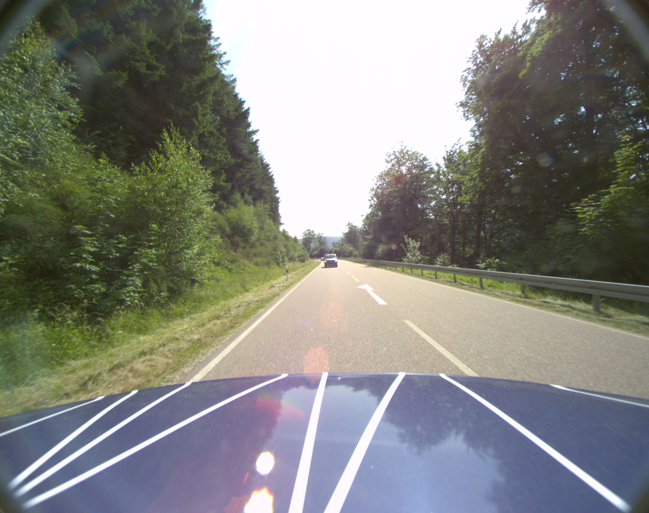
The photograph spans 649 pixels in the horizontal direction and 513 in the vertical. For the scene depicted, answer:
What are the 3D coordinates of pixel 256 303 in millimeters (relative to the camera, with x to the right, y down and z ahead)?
(-2591, 1669, 8493)

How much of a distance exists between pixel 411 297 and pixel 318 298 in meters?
3.55

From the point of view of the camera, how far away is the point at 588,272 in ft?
29.3

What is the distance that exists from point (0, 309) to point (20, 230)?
2157mm

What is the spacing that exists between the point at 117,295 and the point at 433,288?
11.3m

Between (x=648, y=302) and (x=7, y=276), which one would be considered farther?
(x=7, y=276)

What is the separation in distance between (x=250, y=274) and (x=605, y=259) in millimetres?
17854

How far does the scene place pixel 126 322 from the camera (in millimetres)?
5425

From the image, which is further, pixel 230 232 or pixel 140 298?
pixel 230 232

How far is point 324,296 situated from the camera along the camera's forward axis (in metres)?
9.68

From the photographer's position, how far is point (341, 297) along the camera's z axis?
9228 mm

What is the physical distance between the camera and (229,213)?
79.6 ft

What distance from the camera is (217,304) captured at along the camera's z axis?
28.2ft

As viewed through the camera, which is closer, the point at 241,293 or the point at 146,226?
the point at 146,226

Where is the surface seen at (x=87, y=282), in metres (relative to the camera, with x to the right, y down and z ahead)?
(-5.90, 0.57, 5.63)

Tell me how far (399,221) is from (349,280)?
130 feet

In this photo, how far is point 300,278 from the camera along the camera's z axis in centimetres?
1854

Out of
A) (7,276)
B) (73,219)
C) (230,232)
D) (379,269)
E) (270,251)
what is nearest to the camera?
(7,276)

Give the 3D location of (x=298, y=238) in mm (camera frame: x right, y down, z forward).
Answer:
(-8712, -6530, 72026)

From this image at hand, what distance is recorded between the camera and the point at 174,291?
340 inches

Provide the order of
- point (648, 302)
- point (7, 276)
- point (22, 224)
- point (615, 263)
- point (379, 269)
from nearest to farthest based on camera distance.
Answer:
point (648, 302) → point (7, 276) → point (22, 224) → point (615, 263) → point (379, 269)

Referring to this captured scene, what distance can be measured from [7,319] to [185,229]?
4790mm

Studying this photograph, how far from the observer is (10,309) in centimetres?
437
